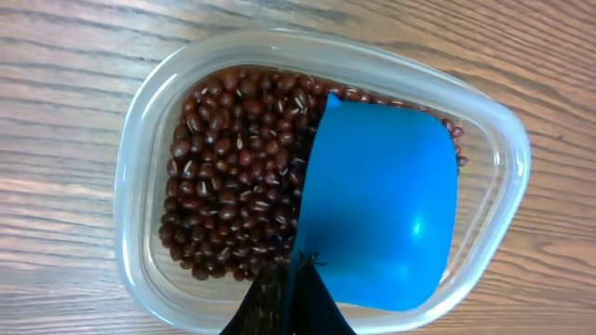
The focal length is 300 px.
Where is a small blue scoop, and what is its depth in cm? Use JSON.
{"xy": [377, 210], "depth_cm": 9.5}
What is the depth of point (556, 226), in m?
0.263
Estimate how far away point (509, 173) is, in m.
0.128
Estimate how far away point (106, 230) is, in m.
0.169
